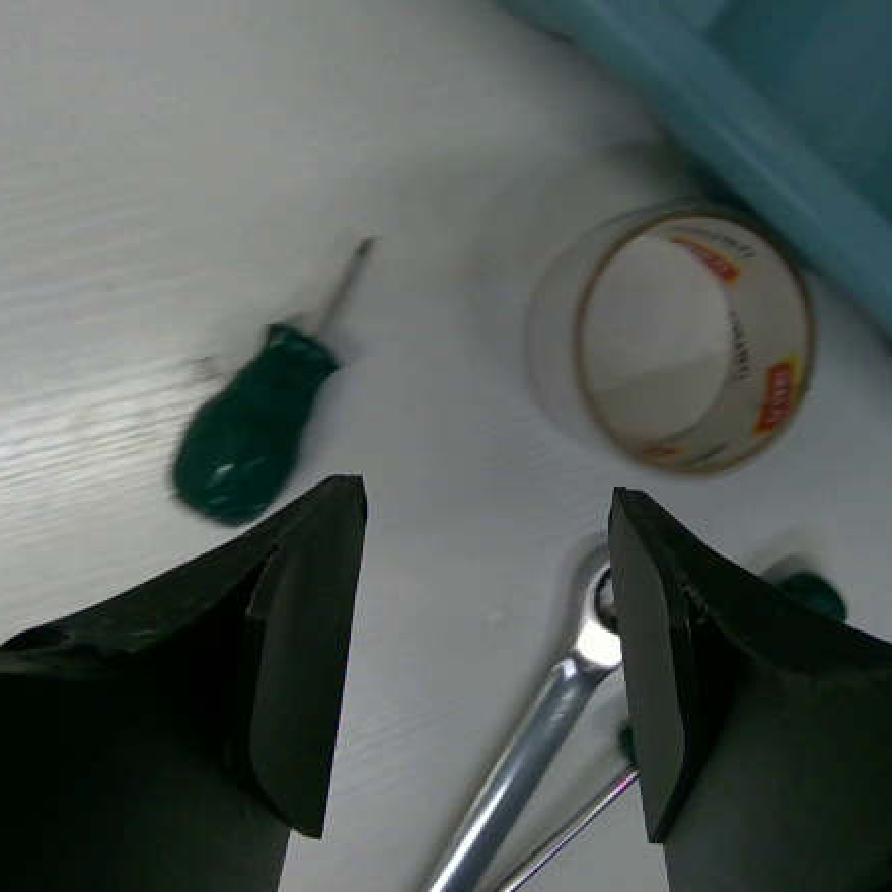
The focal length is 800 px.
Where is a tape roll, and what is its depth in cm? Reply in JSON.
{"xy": [667, 323], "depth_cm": 28.7}
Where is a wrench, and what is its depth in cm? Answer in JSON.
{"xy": [590, 659], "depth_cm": 28.3}
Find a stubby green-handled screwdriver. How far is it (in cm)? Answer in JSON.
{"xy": [240, 447], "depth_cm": 22.4}
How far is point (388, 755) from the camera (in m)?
0.273
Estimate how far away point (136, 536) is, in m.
0.246
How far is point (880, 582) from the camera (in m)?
0.321
